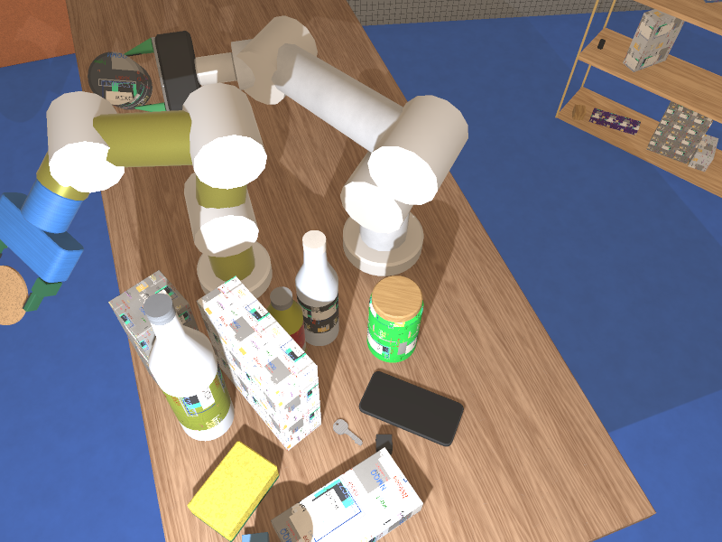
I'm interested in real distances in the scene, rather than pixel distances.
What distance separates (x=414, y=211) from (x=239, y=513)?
0.589 m

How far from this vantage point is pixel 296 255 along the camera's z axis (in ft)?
3.563

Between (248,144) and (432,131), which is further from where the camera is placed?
(432,131)

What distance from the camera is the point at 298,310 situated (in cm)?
88.4

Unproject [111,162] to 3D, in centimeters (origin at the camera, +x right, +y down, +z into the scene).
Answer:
(-32.2, -14.0, 82.5)

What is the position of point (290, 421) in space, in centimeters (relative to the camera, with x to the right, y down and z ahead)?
(-9.1, 19.3, 82.3)

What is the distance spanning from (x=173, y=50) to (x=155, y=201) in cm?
26.3

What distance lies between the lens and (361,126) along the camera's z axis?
914mm

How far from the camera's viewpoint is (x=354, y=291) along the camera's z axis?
3.435ft

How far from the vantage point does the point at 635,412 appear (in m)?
1.929

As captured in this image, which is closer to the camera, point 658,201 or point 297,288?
point 297,288

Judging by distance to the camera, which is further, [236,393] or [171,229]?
[171,229]

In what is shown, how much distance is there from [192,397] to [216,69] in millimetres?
580

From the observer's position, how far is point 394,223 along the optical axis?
947 millimetres

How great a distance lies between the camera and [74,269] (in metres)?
2.179

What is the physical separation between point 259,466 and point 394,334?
25.3 cm

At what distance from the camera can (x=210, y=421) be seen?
85.2cm

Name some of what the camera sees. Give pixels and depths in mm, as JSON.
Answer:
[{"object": "bottle", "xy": [318, 291], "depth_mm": 868}, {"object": "jar", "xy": [119, 80], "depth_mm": 1029}, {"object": "phone", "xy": [411, 408], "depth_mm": 924}]
